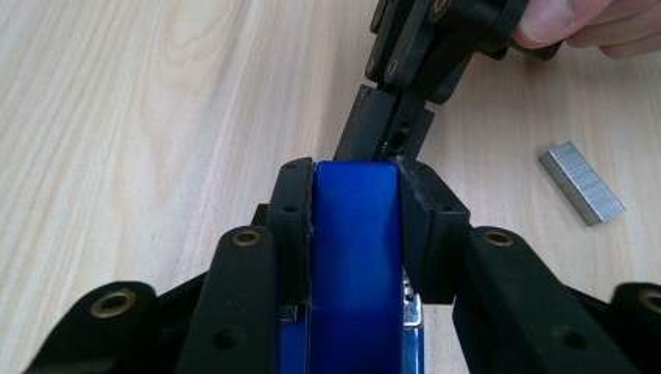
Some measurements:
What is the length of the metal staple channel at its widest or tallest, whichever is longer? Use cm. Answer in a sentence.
Measured end to end, the metal staple channel is approximately 3.5 cm.
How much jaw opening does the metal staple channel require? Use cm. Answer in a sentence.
A grasp on the metal staple channel requires a jaw opening of about 1.5 cm.
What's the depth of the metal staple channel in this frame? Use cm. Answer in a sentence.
In camera coordinates, the metal staple channel has a depth of 14.0 cm.
